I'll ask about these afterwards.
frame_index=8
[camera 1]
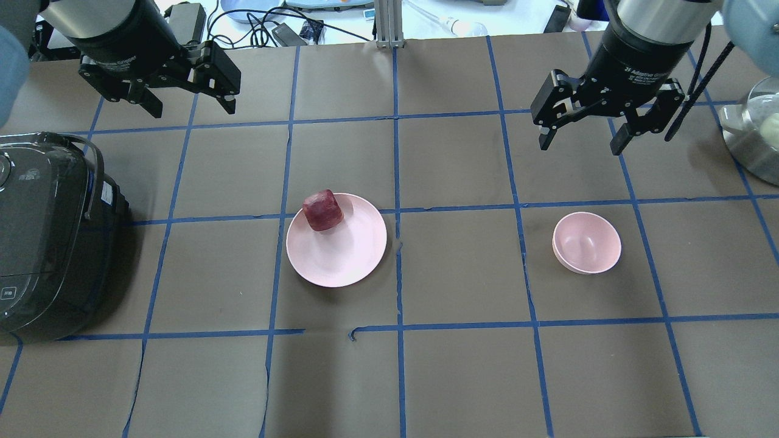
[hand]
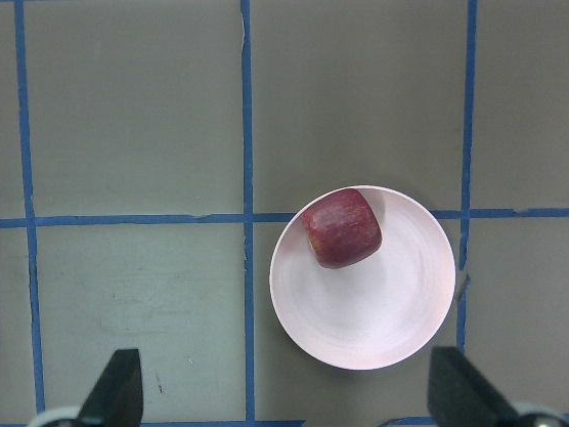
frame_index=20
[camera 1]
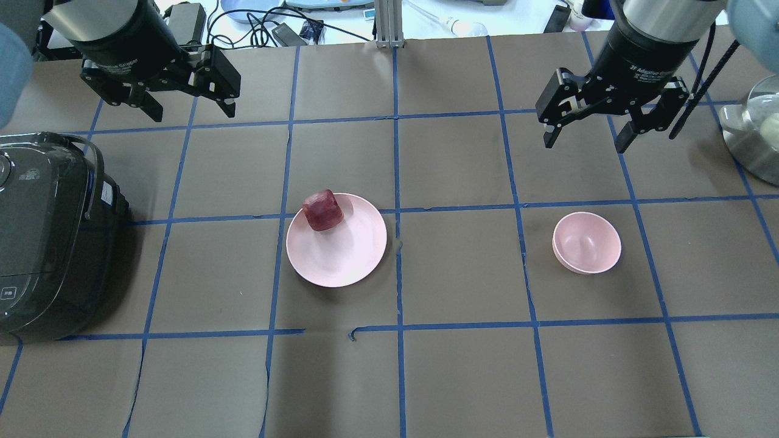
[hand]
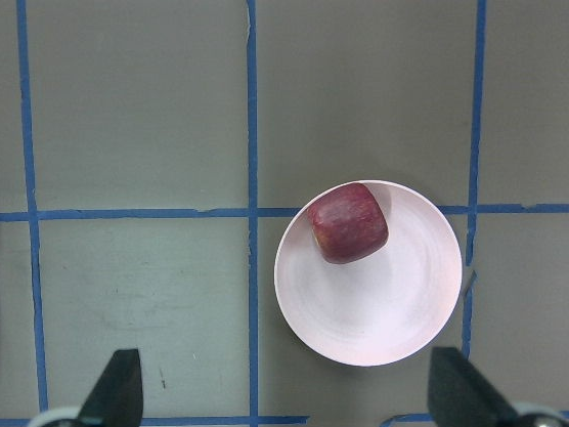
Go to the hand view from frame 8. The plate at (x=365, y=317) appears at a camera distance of 21.0in.
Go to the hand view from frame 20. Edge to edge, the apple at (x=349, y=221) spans 2.7in.
